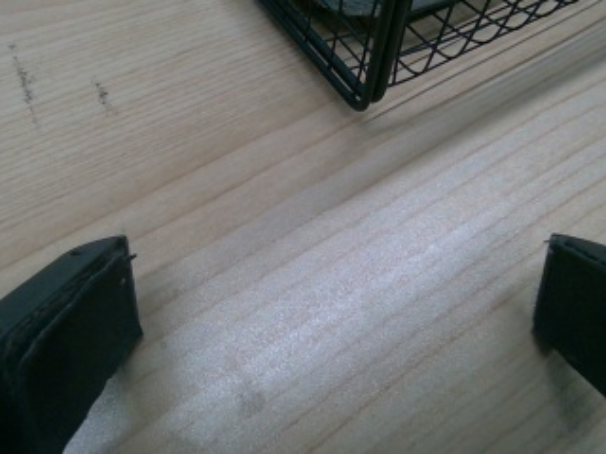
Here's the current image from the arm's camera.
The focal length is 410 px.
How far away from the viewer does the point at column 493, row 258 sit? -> 106 millimeters
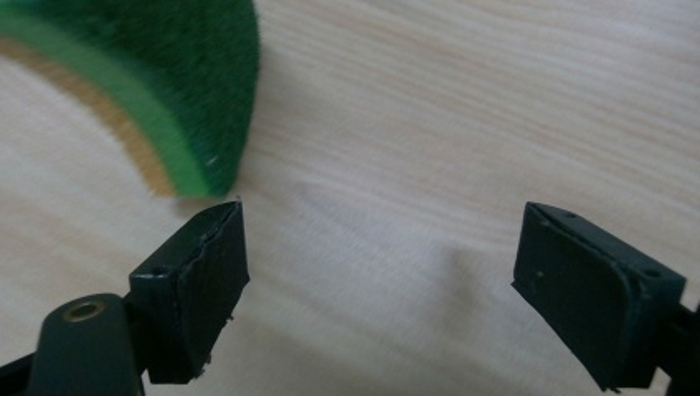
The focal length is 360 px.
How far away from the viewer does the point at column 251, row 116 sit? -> 141 millimeters
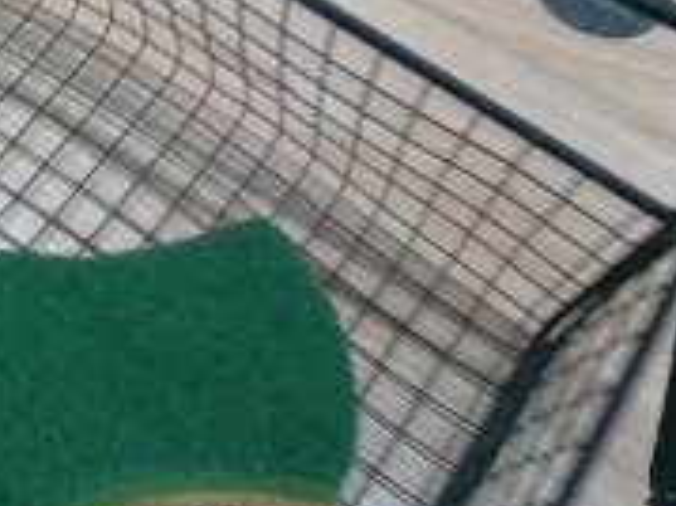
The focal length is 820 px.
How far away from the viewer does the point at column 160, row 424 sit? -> 175 millimeters
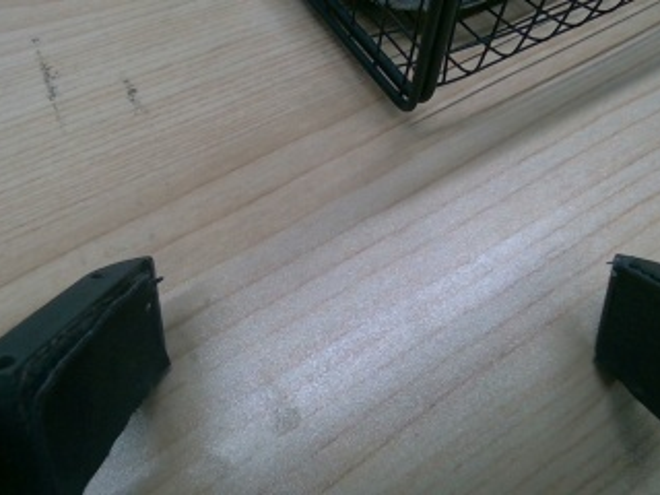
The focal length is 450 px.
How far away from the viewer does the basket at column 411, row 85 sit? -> 113 millimeters
